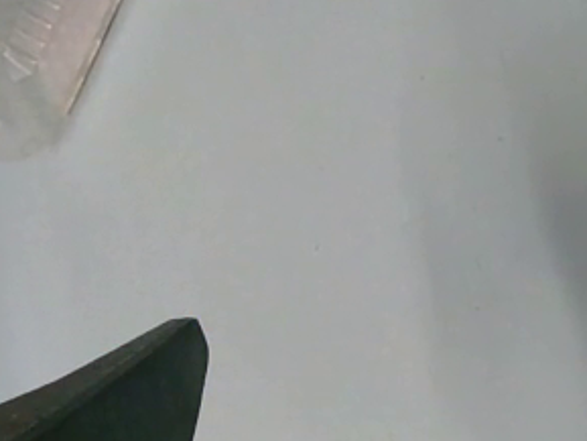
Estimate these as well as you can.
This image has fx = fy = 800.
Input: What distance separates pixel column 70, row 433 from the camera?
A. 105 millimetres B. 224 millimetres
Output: A. 105 millimetres
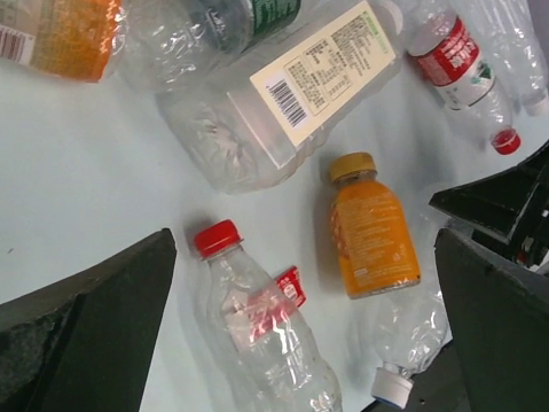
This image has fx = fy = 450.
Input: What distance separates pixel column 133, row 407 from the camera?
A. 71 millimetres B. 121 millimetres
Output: B. 121 millimetres
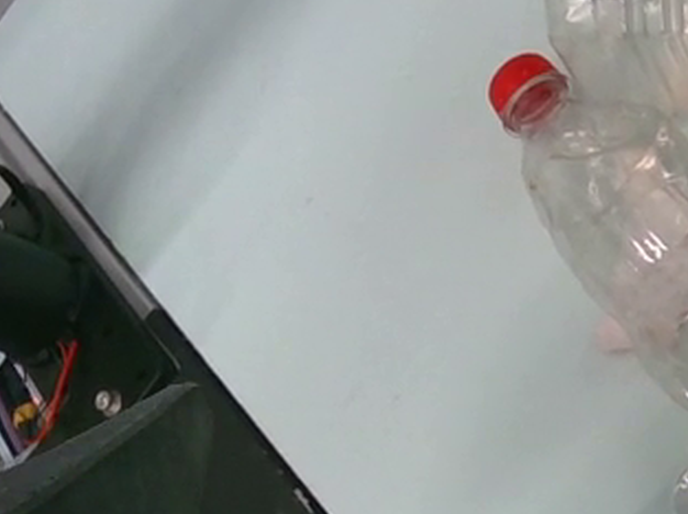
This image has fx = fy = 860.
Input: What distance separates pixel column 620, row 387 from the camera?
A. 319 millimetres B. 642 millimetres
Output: A. 319 millimetres
